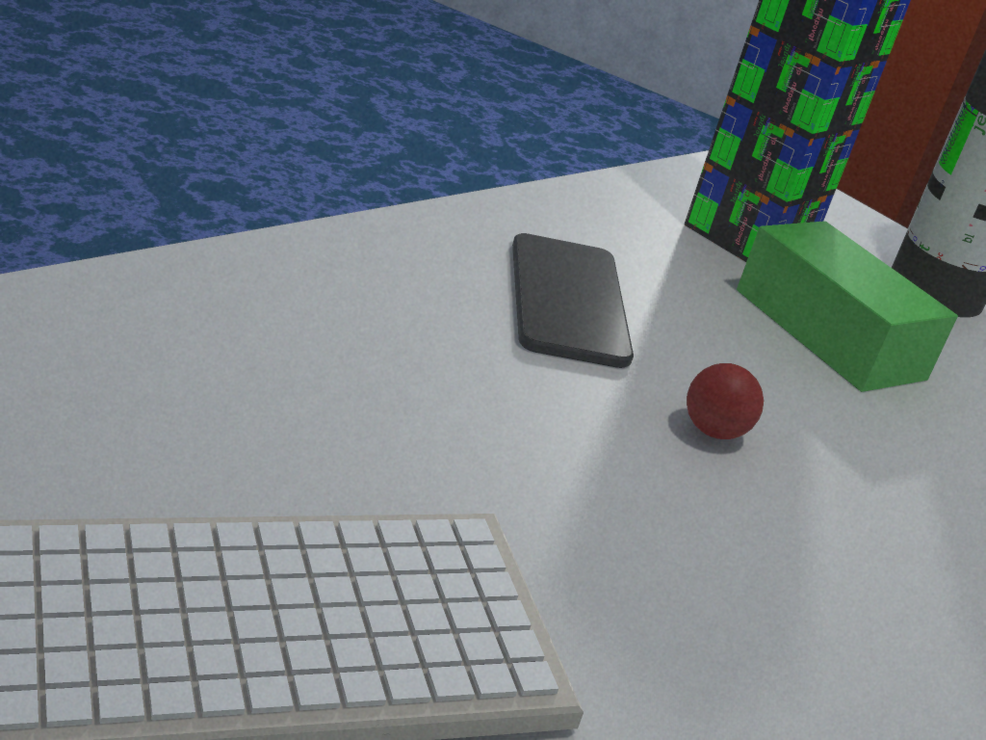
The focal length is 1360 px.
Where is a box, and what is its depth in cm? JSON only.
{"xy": [845, 304], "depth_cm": 89.4}
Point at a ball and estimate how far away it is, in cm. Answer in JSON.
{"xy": [725, 401], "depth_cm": 77.5}
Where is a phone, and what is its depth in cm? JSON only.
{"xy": [570, 302], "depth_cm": 88.9}
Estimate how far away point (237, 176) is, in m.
2.499
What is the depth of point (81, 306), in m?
0.768
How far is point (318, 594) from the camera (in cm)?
59.0
